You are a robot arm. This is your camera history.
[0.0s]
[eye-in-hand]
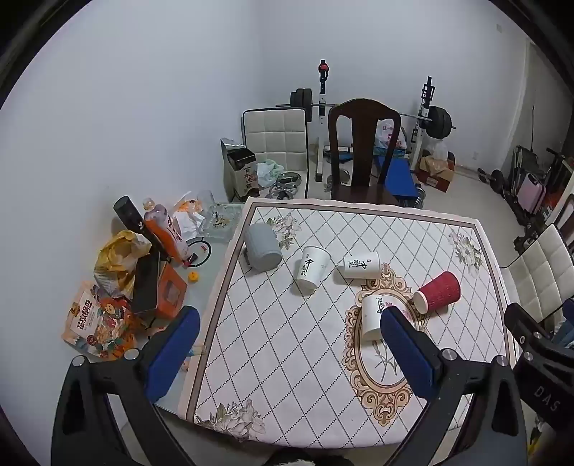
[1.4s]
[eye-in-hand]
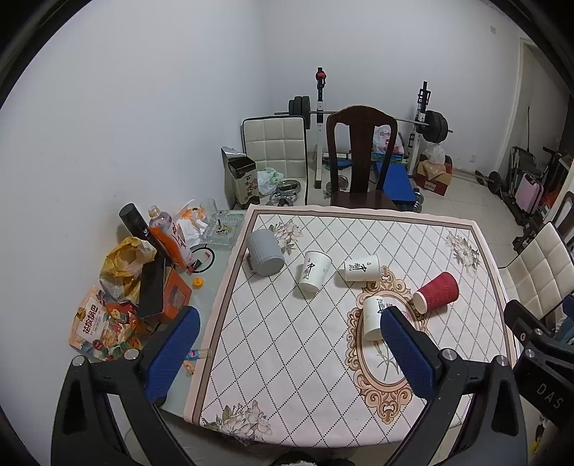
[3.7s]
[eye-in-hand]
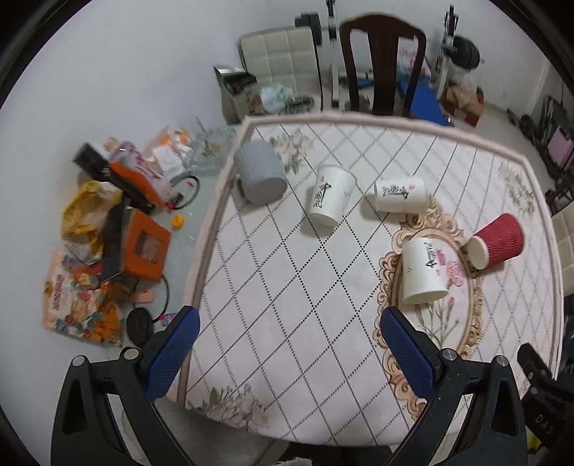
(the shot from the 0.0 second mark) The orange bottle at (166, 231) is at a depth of 52.0 centimeters.
